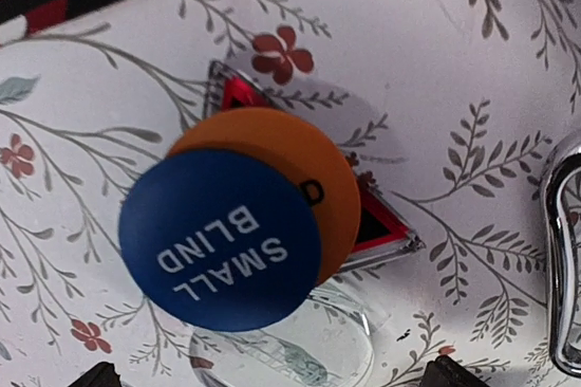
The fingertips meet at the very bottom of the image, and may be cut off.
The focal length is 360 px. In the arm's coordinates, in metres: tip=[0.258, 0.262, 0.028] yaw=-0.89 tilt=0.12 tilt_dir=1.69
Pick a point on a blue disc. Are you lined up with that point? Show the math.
Blue disc: pixel (220, 238)
Where the gripper would land: (278, 338)
Offset right in the image ≈ -0.010 m
Offset up in the image ≈ 0.046 m
Image right, in the arm's axes = (cos(yaw), sin(yaw)) = (cos(-0.89), sin(-0.89)) = (0.629, -0.777)
Image up, in the arm's axes = (-sin(yaw), cos(yaw)) = (0.777, 0.629)
Move = offset right × image right + offset up × image up = -0.010 × (0.629, -0.777) + 0.046 × (0.777, 0.629) = (0.029, 0.037) m
New position = tip + move = (0.258, 0.262) + (0.029, 0.037) = (0.287, 0.299) m
Length of the move = √(0.029² + 0.037²) = 0.047 m
Lined up (within 0.02 m)? 0.047 ≥ 0.02, so no
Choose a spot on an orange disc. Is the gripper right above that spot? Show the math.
Orange disc: pixel (269, 135)
Where the gripper would land: (278, 338)
Offset right in the image ≈ 0.001 m
Offset up in the image ≈ 0.068 m
Image right, in the arm's axes = (cos(yaw), sin(yaw)) = (cos(-0.89), sin(-0.89)) = (0.629, -0.777)
Image up, in the arm's axes = (-sin(yaw), cos(yaw)) = (0.777, 0.629)
Move = offset right × image right + offset up × image up = 0.001 × (0.629, -0.777) + 0.068 × (0.777, 0.629) = (0.053, 0.042) m
New position = tip + move = (0.258, 0.262) + (0.053, 0.042) = (0.311, 0.304) m
Length of the move = √(0.053² + 0.042²) = 0.068 m
Lined up (within 0.02 m)? 0.068 ≥ 0.02, so no
